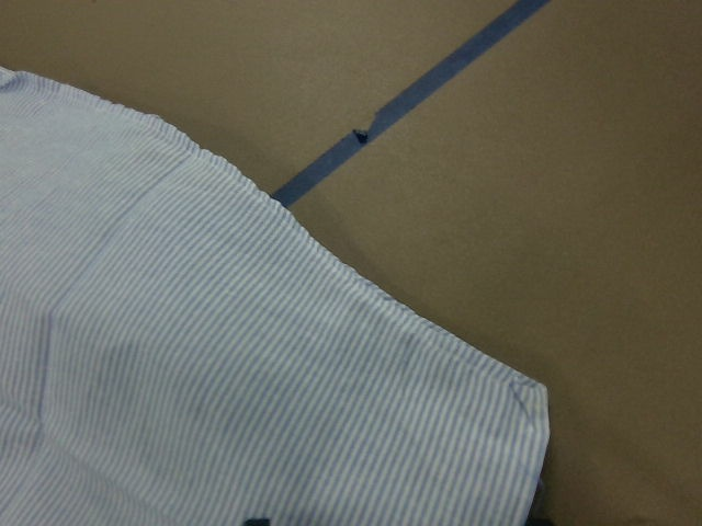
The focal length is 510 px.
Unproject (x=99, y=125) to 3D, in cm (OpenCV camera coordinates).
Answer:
(-11.4, -6.1, 22.9)

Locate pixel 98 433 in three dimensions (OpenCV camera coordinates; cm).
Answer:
(-8.6, 5.8, 17.1)

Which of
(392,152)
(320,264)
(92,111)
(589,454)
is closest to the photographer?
(589,454)

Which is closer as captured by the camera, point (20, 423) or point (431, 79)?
point (20, 423)

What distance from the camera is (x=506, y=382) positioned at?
15.6 centimetres

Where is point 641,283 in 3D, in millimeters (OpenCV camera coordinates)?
(94, 7, 166)

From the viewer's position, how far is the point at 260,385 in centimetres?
15.9

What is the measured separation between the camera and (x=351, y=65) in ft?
0.733

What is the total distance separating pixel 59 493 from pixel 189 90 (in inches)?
7.07

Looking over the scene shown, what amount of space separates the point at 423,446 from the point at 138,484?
93mm

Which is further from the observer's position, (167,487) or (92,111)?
(92,111)

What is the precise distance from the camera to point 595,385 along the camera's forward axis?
15.9 cm

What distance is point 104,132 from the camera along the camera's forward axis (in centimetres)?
22.4

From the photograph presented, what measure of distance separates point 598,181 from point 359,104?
98 mm

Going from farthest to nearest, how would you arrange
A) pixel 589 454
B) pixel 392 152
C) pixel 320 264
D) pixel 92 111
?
pixel 92 111 → pixel 392 152 → pixel 320 264 → pixel 589 454

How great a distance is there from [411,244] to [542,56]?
0.319 ft

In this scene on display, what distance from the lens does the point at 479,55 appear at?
0.213 meters

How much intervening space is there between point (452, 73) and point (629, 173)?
0.080m

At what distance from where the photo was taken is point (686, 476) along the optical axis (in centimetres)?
14.6

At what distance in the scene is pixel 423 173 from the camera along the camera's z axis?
19.6cm

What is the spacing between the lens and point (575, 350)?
16.4cm

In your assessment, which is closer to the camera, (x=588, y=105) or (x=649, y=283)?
(x=649, y=283)

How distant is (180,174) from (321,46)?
9.0 cm
